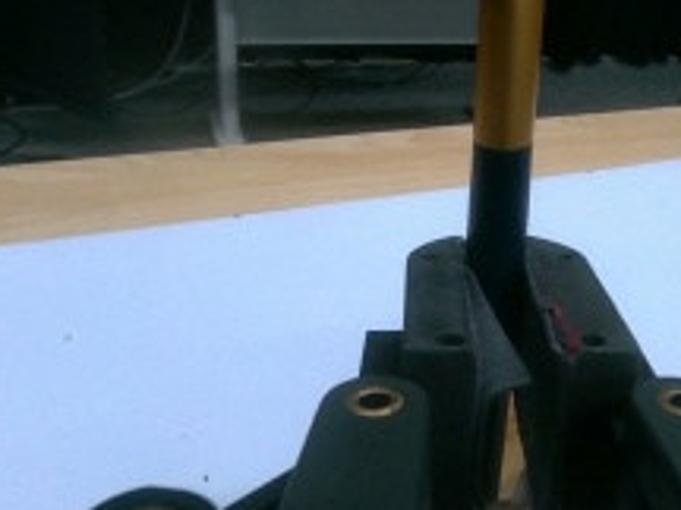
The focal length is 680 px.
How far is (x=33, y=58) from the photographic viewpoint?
4.920ft

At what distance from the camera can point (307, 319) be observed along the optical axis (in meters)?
0.270

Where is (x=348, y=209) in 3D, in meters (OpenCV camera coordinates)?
(0.005, -0.022, 0.331)

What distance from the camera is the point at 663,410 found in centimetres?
6.6

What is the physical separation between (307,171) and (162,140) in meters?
1.374

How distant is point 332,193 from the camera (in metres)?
0.376

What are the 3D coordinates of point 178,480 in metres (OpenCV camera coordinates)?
(-0.049, 0.069, 0.213)

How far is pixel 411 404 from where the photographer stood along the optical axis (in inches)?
2.80

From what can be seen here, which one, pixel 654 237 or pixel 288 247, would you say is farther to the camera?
pixel 654 237

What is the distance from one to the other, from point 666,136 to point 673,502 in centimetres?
45.7

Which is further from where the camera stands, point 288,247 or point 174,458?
point 288,247

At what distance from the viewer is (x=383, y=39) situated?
65.35 inches

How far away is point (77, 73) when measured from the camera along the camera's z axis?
4.889 ft

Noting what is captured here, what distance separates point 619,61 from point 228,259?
2337 mm

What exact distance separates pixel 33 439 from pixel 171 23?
151.6 cm

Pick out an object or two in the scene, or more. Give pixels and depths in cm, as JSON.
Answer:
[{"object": "gold-handled brush", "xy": [512, 42], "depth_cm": 8.9}]

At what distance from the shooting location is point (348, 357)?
25.6 centimetres

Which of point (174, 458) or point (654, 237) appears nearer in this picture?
point (174, 458)
